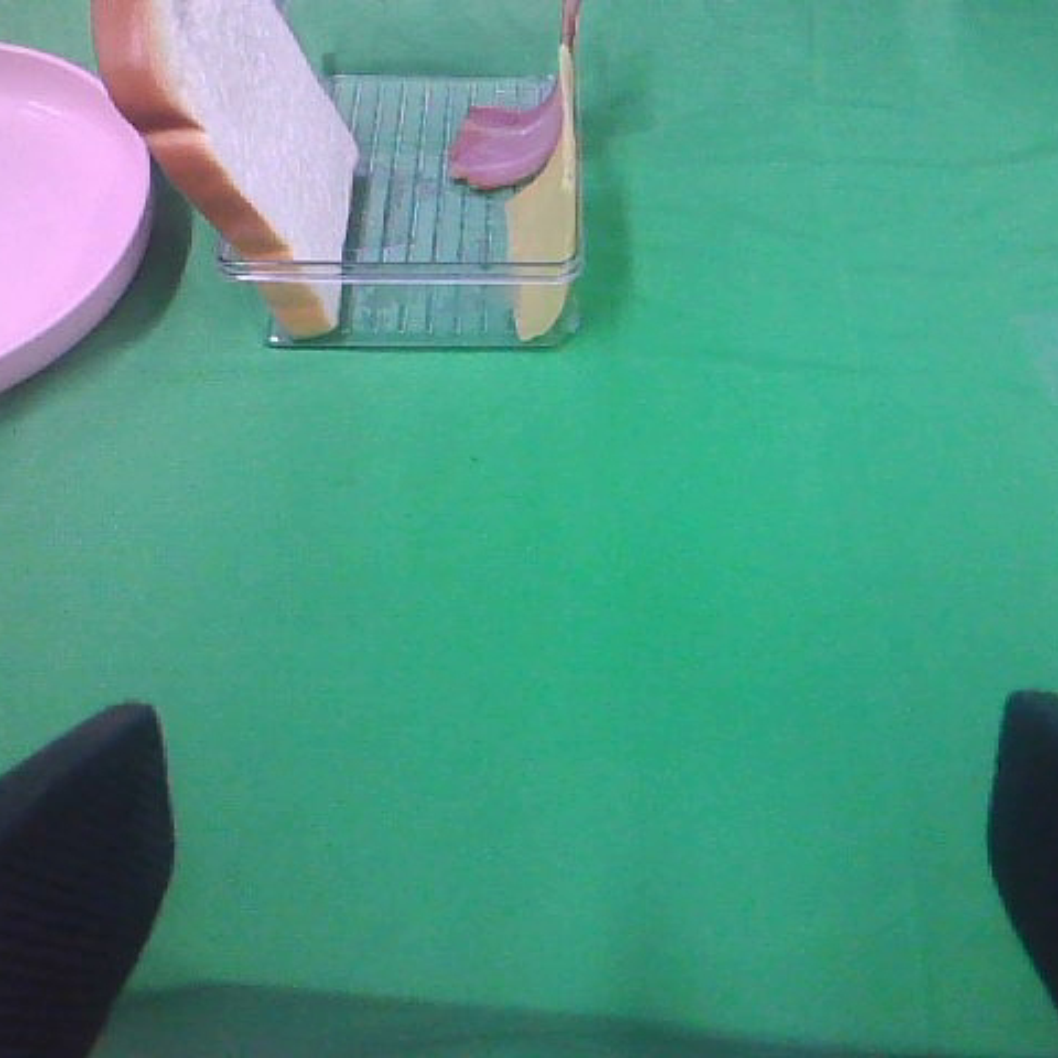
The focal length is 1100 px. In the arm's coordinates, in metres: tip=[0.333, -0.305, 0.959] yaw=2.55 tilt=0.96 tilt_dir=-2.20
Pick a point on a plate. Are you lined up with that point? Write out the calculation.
Plate: at (9, 170)
Spot straight below the gripper: (512, 1055)
Error right in the picture: about -0.209 m
Error up in the picture: about 0.322 m
Picture right, in the arm's axes = (cos(yaw), sin(yaw)) = (cos(2.55), sin(2.55)) = (-0.830, 0.558)
Picture up, in the arm's axes = (-sin(yaw), cos(yaw)) = (-0.558, -0.830)
Move = error right * picture right + error up * picture up = -0.209 * (-0.830, 0.558) + 0.322 * (-0.558, -0.830) = (-0.006, -0.384) m
Goal = tip + move = (0.333, -0.305) + (-0.006, -0.384) = (0.327, -0.689) m
Length of the move = sqrt((-0.006)^2 + (-0.384)^2) = 0.384 m
Lined up (within 0.02 m)? 0.384 >= 0.02, so no
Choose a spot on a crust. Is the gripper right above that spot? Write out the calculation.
Crust: at (263, 243)
Spot straight below the gripper: (512, 1055)
Error right in the picture: about -0.093 m
Error up in the picture: about 0.248 m
Picture right, in the arm's axes = (cos(yaw), sin(yaw)) = (cos(2.55), sin(2.55)) = (-0.830, 0.558)
Picture up, in the arm's axes = (-sin(yaw), cos(yaw)) = (-0.558, -0.830)
Move = error right * picture right + error up * picture up = -0.093 * (-0.830, 0.558) + 0.248 * (-0.558, -0.830) = (-0.061, -0.258) m
Goal = tip + move = (0.333, -0.305) + (-0.061, -0.258) = (0.272, -0.563) m
Length of the move = sqrt((-0.061)^2 + (-0.258)^2) = 0.265 m
Lined up (within 0.02 m)? 0.265 >= 0.02, so no
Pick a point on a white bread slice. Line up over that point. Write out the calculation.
White bread slice: at (214, 82)
Spot straight below the gripper: (512, 1055)
Error right in the picture: about -0.105 m
Error up in the picture: about 0.275 m
Picture right, in the arm's axes = (cos(yaw), sin(yaw)) = (cos(2.55), sin(2.55)) = (-0.830, 0.558)
Picture up, in the arm's axes = (-sin(yaw), cos(yaw)) = (-0.558, -0.830)
Move = error right * picture right + error up * picture up = -0.105 * (-0.830, 0.558) + 0.275 * (-0.558, -0.830) = (-0.066, -0.287) m
Goal = tip + move = (0.333, -0.305) + (-0.066, -0.287) = (0.267, -0.592) m
Length of the move = sqrt((-0.066)^2 + (-0.287)^2) = 0.294 m
Lined up already (within 0.02 m)? 0.294 >= 0.02, so no
